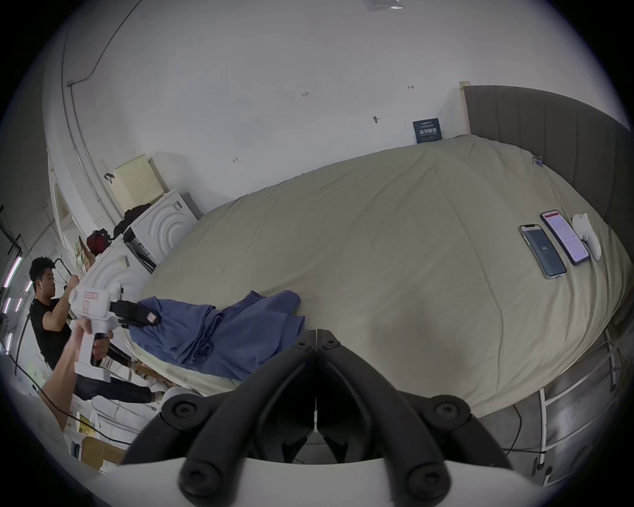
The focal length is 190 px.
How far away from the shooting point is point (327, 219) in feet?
1.842

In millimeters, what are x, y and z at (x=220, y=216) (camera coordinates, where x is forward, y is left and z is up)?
(1109, 616, 238)

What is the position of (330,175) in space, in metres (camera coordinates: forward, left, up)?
(0.884, -0.069, 0.381)

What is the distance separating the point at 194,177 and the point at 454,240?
1.781 metres

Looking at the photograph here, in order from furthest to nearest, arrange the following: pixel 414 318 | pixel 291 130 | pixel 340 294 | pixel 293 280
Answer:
pixel 291 130 → pixel 293 280 → pixel 340 294 → pixel 414 318

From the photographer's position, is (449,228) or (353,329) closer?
(353,329)

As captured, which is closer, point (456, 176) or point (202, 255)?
point (456, 176)

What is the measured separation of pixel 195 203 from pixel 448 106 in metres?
2.140

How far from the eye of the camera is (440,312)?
245mm

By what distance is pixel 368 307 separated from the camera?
30.5cm

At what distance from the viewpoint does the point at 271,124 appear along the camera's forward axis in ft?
3.368

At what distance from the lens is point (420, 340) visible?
22.9cm

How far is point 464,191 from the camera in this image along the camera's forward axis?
1.354 feet

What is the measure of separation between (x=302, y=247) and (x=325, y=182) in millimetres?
449

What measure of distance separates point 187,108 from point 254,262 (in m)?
1.425

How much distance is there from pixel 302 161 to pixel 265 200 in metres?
0.426

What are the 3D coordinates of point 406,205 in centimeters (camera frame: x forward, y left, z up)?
(46.8, -24.0, 12.8)

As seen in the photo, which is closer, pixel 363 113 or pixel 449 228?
pixel 449 228

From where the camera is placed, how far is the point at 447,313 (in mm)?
238

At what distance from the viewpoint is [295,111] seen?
960 millimetres

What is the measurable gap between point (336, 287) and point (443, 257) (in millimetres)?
214

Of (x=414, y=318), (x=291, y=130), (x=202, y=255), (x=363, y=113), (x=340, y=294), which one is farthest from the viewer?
(x=291, y=130)

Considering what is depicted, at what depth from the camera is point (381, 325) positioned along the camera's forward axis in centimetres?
27.2
